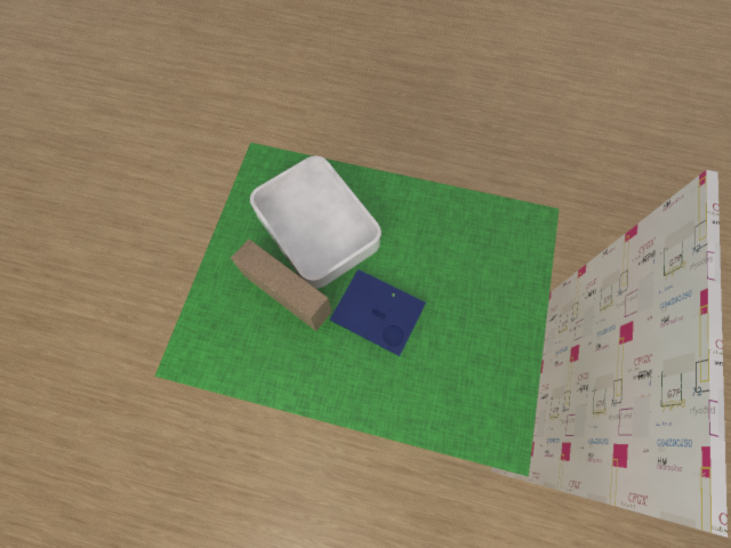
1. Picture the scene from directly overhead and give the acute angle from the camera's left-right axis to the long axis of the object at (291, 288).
37°
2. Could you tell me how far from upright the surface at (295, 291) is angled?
90°
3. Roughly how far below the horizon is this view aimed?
70°
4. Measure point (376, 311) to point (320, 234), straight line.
8 in
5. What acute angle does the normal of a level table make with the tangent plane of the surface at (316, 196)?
90°
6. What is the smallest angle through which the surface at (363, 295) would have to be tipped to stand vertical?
90°
